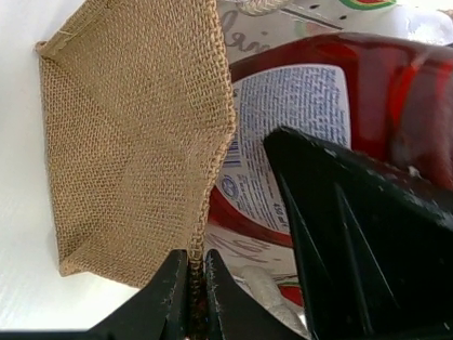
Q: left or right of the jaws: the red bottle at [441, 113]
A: right
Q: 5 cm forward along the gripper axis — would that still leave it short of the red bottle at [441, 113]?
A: no
